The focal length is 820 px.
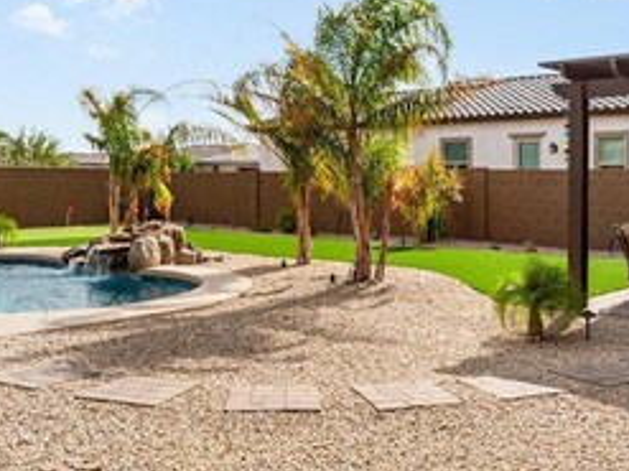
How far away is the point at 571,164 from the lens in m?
9.77

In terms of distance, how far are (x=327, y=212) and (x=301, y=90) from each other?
10.6 metres

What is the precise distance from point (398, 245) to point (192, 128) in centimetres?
549

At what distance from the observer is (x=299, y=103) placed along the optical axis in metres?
12.1

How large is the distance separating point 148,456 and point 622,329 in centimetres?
572

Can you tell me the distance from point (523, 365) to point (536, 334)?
1070mm

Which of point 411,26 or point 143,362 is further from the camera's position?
point 411,26

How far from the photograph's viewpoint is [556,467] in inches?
177

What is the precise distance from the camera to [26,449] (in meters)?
4.90

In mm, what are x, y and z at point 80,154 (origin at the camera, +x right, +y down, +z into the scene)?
(-14393, -5116, 51103)

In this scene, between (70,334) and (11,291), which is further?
(11,291)

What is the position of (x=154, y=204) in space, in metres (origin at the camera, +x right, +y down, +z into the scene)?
(-4.16, -0.83, 21.59)

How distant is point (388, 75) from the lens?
11626 millimetres

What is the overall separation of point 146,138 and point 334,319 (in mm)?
10880

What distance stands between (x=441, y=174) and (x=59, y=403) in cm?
910

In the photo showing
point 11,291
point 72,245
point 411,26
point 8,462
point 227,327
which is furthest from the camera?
point 72,245

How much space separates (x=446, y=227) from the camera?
66.4 ft

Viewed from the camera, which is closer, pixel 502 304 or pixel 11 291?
pixel 502 304

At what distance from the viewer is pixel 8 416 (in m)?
5.61

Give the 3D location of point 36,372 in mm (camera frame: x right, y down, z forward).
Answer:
(-2222, 1096, 6757)

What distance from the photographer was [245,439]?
5111mm

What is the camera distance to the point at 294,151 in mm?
13405

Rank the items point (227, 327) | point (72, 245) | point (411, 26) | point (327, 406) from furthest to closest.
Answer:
point (72, 245)
point (411, 26)
point (227, 327)
point (327, 406)
